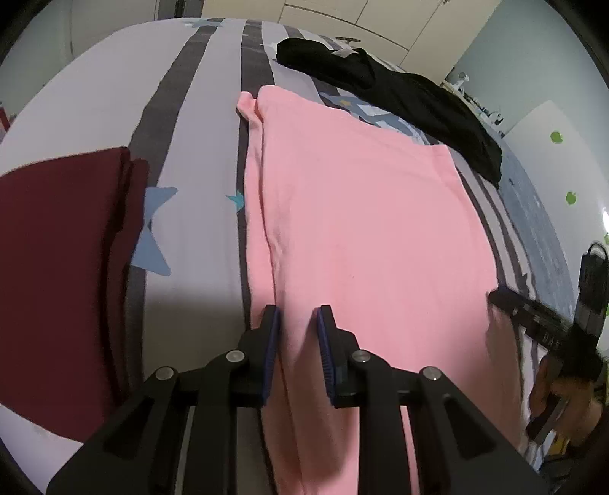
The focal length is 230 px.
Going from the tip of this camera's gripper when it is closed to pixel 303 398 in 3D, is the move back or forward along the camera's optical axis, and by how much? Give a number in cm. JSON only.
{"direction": "back", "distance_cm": 2.4}

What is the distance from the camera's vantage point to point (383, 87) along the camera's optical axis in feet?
0.941

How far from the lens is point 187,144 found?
0.168 metres

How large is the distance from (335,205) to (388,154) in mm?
119

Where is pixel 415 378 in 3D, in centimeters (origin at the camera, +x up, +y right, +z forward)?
(-4.9, 4.5, 7.2)

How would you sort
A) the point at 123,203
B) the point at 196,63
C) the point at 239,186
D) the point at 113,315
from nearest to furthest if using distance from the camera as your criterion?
the point at 113,315, the point at 123,203, the point at 239,186, the point at 196,63

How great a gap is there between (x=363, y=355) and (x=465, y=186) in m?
0.349

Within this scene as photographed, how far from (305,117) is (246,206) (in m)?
0.123

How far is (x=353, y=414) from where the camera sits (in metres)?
0.105

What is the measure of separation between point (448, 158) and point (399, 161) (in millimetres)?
118

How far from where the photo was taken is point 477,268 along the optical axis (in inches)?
8.28

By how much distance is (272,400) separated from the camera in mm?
108

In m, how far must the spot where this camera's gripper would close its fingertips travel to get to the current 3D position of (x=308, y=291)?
0.012

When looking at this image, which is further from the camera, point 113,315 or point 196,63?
point 196,63

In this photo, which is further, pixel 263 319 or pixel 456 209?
pixel 456 209

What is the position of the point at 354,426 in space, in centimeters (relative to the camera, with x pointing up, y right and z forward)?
(-10.1, 3.1, 10.2)

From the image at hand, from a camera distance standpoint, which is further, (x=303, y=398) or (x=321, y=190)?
(x=321, y=190)

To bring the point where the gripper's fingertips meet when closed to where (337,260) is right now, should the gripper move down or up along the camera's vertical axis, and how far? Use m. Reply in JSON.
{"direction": "up", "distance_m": 0.028}

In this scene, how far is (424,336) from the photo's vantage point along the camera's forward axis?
0.511ft

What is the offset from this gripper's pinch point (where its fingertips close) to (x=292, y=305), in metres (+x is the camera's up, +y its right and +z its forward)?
(0.004, -0.003, -0.004)

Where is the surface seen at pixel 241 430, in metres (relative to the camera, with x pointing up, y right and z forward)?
(-0.102, -0.032, 0.100)

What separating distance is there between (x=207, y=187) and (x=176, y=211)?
0.029 meters

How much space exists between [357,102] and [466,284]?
0.285m

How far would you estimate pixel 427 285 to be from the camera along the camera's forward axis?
0.176 m

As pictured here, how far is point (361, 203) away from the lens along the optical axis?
0.184 metres

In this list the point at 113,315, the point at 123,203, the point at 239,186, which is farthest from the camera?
the point at 239,186

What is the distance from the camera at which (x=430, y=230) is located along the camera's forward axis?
203mm
